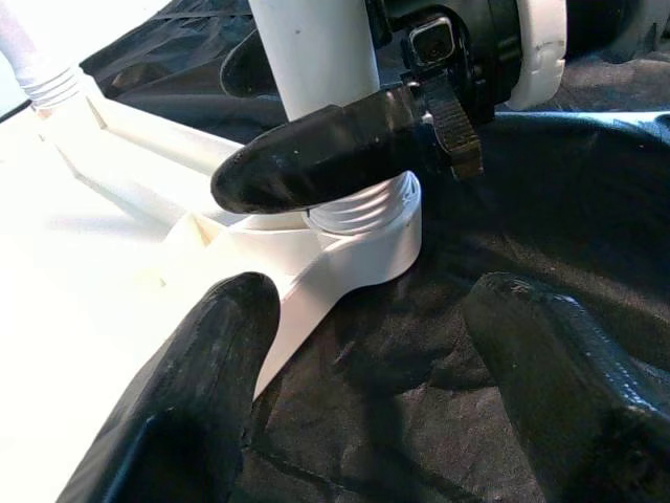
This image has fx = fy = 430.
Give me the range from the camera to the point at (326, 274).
17.8 centimeters.

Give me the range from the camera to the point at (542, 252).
18.4 centimeters.

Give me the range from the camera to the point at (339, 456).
15.3 centimeters.

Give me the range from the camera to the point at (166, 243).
19.9 centimeters.

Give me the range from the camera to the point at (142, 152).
28.8 centimeters.

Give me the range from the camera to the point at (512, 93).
12.7 centimeters.

